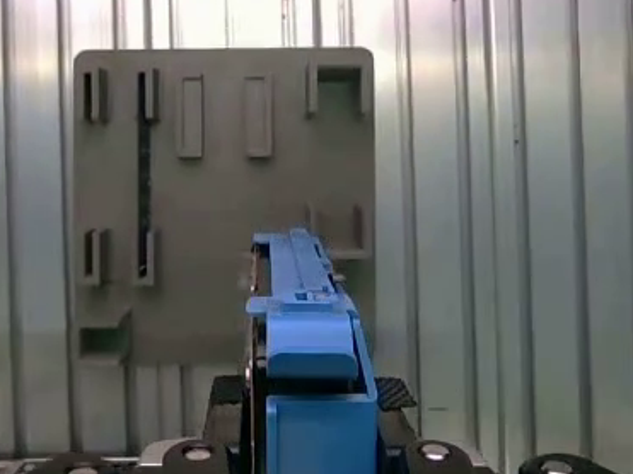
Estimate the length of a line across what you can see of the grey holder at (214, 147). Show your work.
Physical size ≈ 21.6 cm
Edges: (222, 49), (224, 361)
Apparent size = √((224 - 222)² + (361 - 49)²) = 312 px
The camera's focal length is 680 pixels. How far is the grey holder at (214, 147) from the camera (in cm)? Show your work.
Depth = focal length · physical size / apparent size = 680 · 21.6 / 312 = 47.1 cm
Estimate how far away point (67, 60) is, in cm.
48.2
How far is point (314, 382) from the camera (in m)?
0.130
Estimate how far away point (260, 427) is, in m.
0.132
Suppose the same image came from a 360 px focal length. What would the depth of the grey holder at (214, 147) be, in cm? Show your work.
Depth = focal length · physical size / apparent size = 360 · 21.6 / 312 = 24.9 cm
